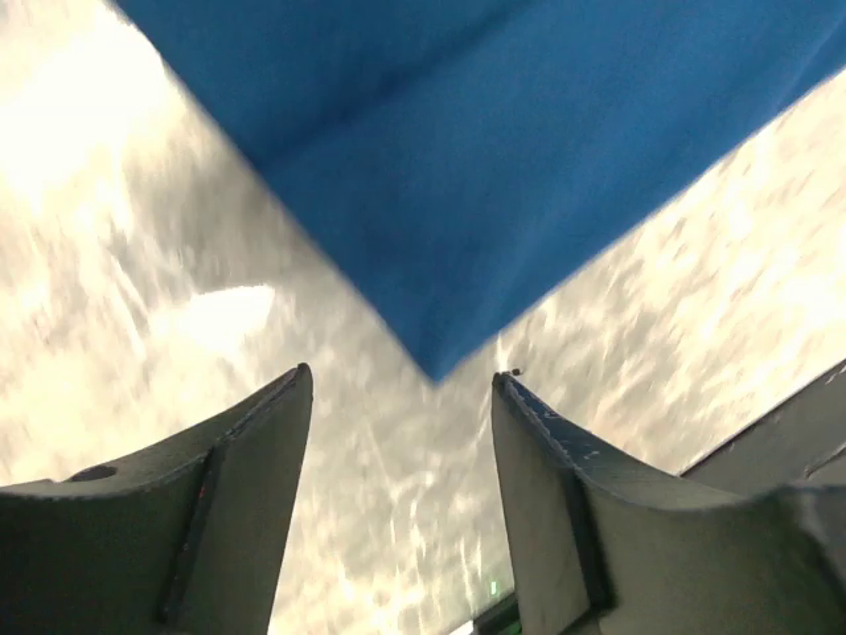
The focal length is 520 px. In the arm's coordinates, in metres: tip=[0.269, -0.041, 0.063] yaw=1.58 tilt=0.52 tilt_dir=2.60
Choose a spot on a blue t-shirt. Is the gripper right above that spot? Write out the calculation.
Blue t-shirt: pixel (502, 159)
Spot straight below the gripper: (366, 308)
Offset right in the image: about 0.050 m
Offset up in the image: about 0.054 m
Image right, in the arm's axes = (cos(yaw), sin(yaw)) = (cos(1.58), sin(1.58)) = (-0.009, 1.000)
Image up, in the arm's axes = (-sin(yaw), cos(yaw)) = (-1.000, -0.009)
Move = offset right * image right + offset up * image up = 0.050 * (-0.009, 1.000) + 0.054 * (-1.000, -0.009) = (-0.054, 0.050) m
New position = tip + move = (0.269, -0.041) + (-0.054, 0.050) = (0.215, 0.009) m
Distance to move = sqrt((-0.054)^2 + 0.050^2) = 0.074 m
Lined up (within 0.02 m)? 0.074 >= 0.02, so no
